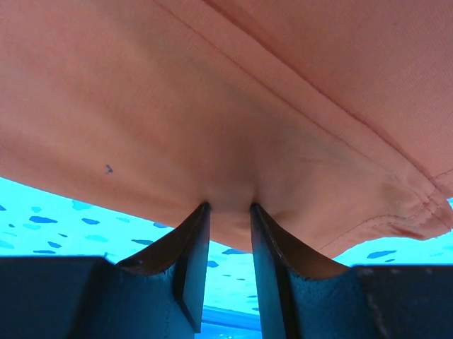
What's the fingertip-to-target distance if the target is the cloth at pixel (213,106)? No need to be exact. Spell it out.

Seven centimetres.

